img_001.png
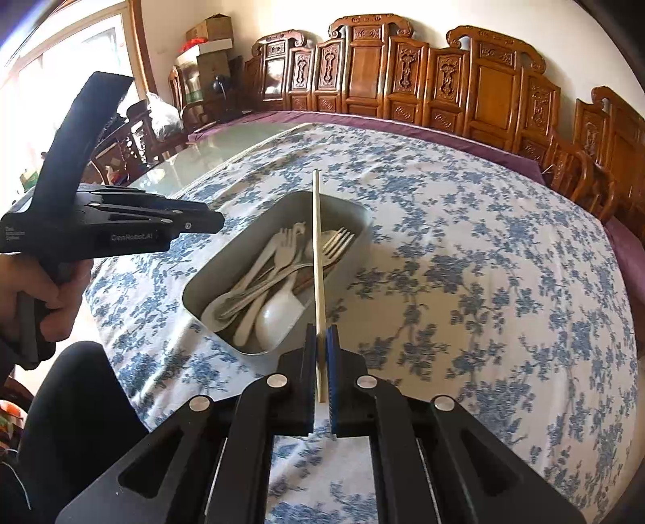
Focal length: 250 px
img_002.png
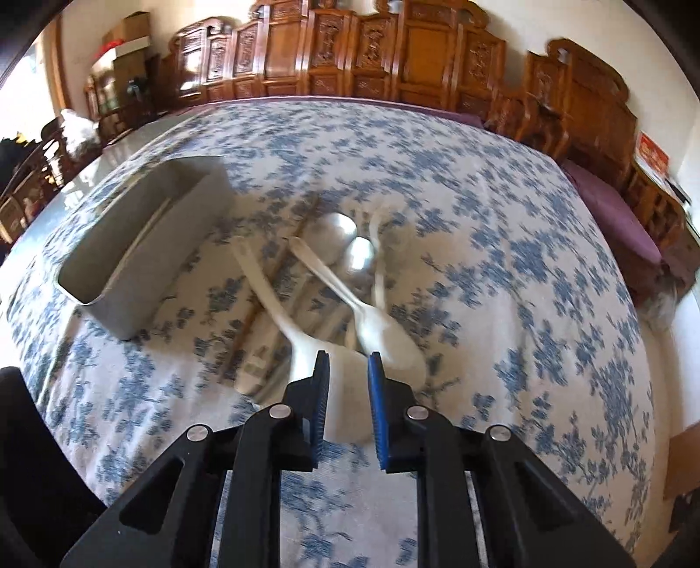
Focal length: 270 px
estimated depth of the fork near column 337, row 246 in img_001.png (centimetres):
29.1
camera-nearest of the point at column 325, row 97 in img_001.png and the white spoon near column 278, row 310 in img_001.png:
white spoon near column 278, row 310 in img_001.png
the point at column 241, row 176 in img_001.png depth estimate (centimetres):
49.8
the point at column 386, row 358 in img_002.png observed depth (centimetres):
15.7
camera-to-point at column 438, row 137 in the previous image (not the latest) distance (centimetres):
91.2
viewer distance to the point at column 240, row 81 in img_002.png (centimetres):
106.5
